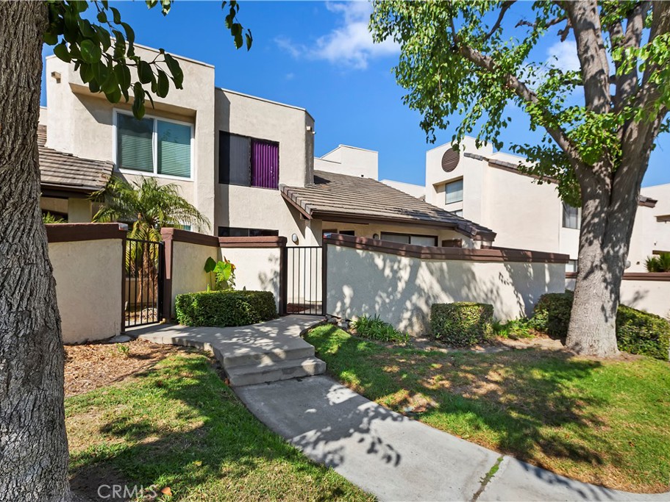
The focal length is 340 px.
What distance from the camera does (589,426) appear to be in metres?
4.23

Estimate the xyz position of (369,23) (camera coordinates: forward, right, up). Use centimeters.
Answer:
(765, 76, 508)

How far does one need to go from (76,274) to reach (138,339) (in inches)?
63.3

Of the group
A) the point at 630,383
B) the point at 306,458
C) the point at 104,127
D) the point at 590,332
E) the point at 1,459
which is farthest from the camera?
the point at 104,127

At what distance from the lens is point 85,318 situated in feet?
19.5

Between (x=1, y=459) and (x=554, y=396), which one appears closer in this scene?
(x=1, y=459)

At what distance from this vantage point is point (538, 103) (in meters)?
6.92

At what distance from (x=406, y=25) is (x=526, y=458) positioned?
790 centimetres

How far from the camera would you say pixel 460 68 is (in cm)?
780

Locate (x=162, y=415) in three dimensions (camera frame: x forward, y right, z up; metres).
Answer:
(3.64, -1.88, -1.79)

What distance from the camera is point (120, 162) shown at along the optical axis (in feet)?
32.1

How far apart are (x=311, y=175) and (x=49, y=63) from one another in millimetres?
8481

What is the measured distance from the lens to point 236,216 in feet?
37.4

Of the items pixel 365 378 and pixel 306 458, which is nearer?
pixel 306 458

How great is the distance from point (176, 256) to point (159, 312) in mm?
1362

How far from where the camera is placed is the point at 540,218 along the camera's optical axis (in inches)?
745

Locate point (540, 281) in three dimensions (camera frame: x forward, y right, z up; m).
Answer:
(9.90, 5.81, -0.87)

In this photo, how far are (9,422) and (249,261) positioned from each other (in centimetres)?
783

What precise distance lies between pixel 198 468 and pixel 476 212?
19154 mm

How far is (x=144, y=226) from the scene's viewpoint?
8778mm

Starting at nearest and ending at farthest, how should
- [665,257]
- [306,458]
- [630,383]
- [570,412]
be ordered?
[306,458] → [570,412] → [630,383] → [665,257]

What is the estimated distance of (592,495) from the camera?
3.11 metres

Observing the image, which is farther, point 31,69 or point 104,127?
point 104,127
